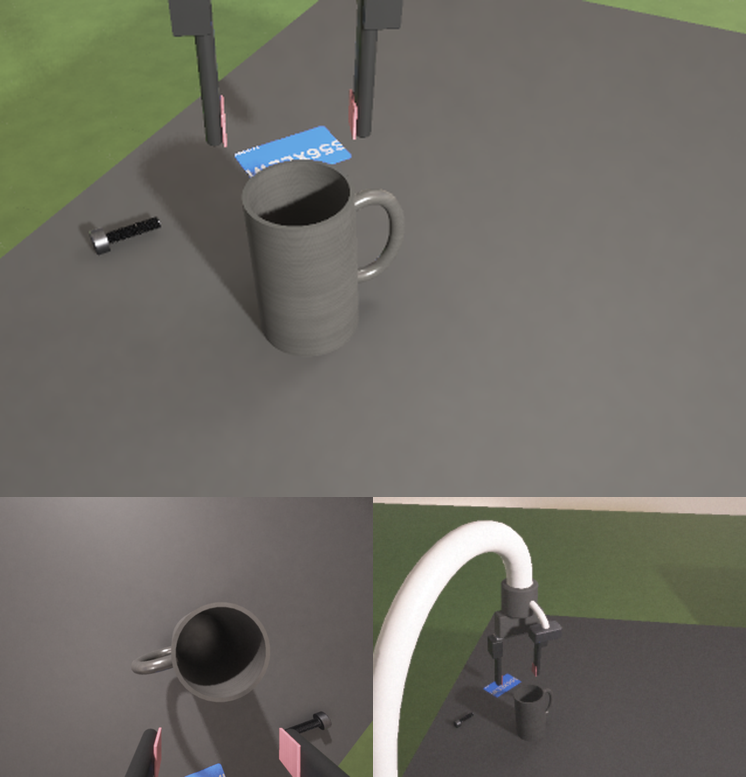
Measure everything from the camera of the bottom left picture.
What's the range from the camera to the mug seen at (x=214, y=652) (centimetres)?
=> Approximately 25.2 cm.
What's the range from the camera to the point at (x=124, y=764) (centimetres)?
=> Approximately 25.7 cm.
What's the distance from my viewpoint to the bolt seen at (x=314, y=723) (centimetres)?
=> Approximately 25.6 cm.
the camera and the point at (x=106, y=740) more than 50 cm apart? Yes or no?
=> No.
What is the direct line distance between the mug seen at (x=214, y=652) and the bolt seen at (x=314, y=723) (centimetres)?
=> Approximately 14.3 cm.
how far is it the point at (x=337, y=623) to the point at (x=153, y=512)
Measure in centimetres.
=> Approximately 25.1 cm.
